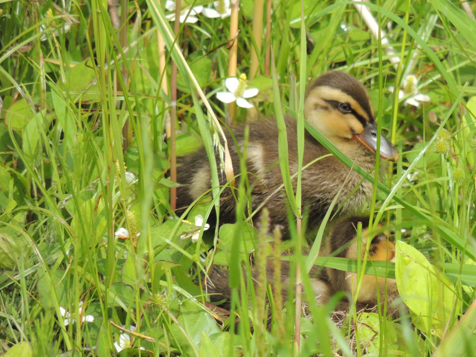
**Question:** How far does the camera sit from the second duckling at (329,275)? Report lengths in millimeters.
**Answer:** about 628 mm

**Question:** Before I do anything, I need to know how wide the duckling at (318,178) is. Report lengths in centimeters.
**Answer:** about 7.2 cm

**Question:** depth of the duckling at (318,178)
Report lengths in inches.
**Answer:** about 26.5 in

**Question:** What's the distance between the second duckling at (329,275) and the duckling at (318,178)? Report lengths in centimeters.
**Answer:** about 7.6 cm

